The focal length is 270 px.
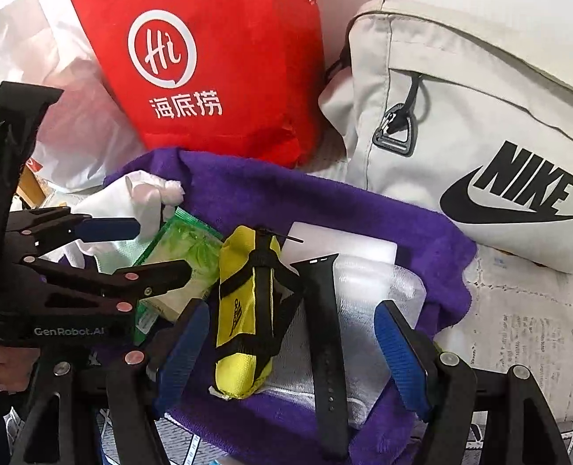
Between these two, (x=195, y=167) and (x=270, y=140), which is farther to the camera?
(x=195, y=167)

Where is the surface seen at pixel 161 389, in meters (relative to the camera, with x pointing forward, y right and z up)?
(0.062, -0.036, -0.044)

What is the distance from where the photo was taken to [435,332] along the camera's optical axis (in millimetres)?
143

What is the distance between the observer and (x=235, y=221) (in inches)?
9.92

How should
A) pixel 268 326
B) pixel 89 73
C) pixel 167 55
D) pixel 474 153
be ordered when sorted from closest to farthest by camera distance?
1. pixel 268 326
2. pixel 474 153
3. pixel 167 55
4. pixel 89 73

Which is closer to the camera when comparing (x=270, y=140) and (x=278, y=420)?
(x=278, y=420)

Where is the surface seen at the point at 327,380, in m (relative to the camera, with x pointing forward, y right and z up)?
(0.148, 0.025, -0.091)

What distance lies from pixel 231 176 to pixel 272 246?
0.426 ft

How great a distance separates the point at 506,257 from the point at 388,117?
167 mm

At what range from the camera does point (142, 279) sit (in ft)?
0.432

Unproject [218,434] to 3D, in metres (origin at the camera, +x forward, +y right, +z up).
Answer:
(0.123, -0.041, -0.118)

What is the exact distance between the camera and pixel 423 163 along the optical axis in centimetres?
17.6

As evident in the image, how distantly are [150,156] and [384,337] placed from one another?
31.7 centimetres

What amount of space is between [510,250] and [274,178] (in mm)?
227

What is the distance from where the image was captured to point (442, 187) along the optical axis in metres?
0.177

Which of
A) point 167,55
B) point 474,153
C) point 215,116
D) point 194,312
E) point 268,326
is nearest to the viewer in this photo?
point 194,312

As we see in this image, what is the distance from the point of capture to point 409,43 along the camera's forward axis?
0.485 ft

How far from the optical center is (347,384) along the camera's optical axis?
146 mm

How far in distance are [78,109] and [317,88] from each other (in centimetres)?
30.1

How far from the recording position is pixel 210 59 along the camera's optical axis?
187mm

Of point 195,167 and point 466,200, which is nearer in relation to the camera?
point 466,200

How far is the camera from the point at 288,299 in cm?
15.9

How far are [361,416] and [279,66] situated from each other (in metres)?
0.255
